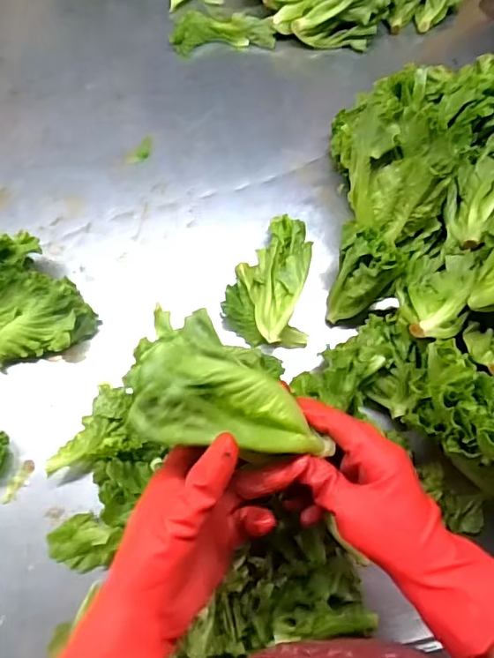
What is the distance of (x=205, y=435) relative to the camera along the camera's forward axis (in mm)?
314

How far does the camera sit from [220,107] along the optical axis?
23.97 inches

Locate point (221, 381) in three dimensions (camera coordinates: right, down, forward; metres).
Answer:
(-0.016, 0.032, 0.325)

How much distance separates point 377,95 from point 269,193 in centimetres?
15.4

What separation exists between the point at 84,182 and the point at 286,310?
27.5 cm

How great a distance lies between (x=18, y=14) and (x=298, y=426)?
62.7 cm

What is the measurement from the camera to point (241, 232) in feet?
1.839

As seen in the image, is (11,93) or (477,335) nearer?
(477,335)

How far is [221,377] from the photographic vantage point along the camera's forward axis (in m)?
0.326

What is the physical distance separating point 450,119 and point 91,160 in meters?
0.380

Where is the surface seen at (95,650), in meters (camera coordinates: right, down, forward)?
(-0.083, 0.177, 0.289)

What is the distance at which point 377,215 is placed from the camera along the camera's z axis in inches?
19.23

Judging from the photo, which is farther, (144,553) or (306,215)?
(306,215)

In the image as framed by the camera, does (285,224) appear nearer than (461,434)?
No

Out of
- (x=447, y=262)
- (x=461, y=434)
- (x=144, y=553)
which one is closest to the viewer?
(x=144, y=553)

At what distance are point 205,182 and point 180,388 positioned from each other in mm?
333

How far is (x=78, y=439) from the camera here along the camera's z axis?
1.516ft

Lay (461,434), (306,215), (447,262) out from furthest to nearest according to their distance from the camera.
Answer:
(306,215), (447,262), (461,434)

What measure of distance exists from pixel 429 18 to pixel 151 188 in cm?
41.9

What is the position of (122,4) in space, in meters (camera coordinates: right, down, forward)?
(-0.158, -0.410, 0.664)

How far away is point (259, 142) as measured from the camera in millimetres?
598

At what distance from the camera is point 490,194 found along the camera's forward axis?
1.610 ft

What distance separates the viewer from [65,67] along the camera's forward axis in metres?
0.622
